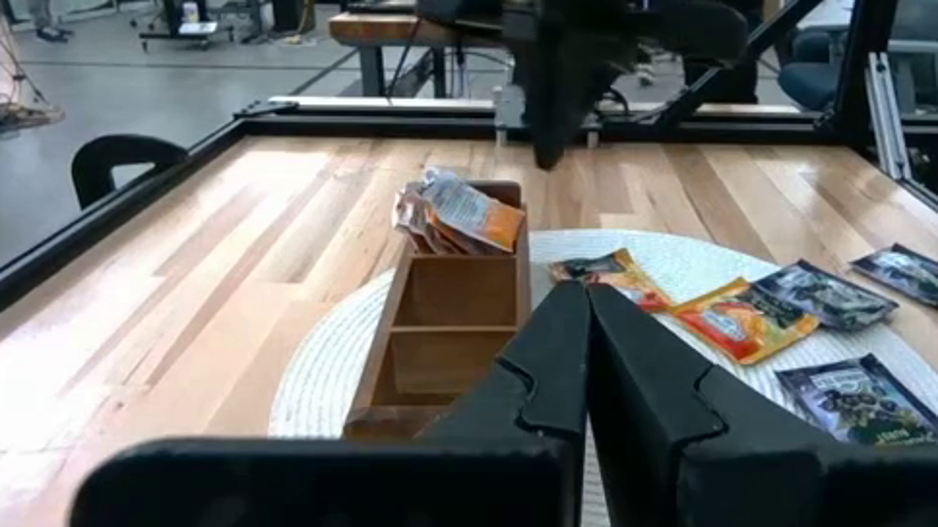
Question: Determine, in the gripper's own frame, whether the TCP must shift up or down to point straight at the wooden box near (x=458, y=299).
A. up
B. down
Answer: B

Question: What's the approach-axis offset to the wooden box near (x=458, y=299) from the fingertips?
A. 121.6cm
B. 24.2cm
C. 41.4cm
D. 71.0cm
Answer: B

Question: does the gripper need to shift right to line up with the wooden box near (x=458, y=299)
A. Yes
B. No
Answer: B

